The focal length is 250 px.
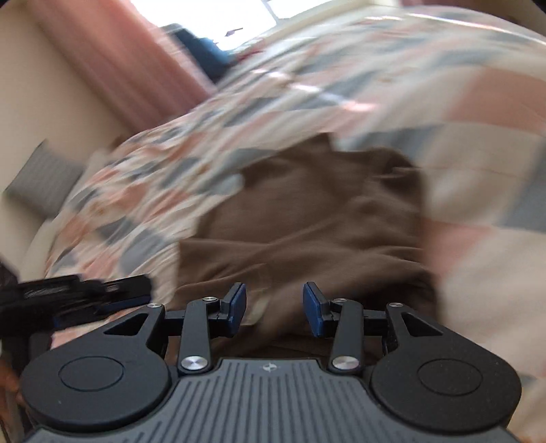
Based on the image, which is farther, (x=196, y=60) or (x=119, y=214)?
(x=196, y=60)

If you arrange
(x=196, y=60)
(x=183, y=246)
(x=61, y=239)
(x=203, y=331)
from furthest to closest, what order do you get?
(x=196, y=60), (x=61, y=239), (x=183, y=246), (x=203, y=331)

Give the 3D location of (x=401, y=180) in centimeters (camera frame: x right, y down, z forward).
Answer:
(14.1, -5.4, 24.6)

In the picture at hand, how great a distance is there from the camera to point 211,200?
0.519 m

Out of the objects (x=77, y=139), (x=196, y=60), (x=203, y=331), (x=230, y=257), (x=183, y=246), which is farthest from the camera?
(x=196, y=60)

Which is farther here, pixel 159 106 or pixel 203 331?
pixel 159 106

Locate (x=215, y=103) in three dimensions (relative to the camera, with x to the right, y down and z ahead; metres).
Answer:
(-0.222, -0.519, 0.933)

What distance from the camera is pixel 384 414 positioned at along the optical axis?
39 millimetres

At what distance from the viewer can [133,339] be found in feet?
0.205

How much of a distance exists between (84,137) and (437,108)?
2.024 metres

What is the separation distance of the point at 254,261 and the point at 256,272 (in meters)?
0.017

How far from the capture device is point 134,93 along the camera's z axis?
1593mm

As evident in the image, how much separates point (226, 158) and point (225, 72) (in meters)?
1.717

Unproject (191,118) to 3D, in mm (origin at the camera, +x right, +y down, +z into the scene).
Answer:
(-344, -492, 1008)

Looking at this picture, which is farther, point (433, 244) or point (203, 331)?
point (433, 244)

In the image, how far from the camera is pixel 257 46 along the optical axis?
1.791 metres

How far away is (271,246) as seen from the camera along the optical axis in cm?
30.2

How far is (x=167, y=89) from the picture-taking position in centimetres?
149.4

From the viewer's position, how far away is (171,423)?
3.7 centimetres

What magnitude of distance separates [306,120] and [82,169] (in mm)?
1454

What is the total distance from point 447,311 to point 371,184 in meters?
0.163

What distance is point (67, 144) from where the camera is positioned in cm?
127.9

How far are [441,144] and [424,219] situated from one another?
0.107m
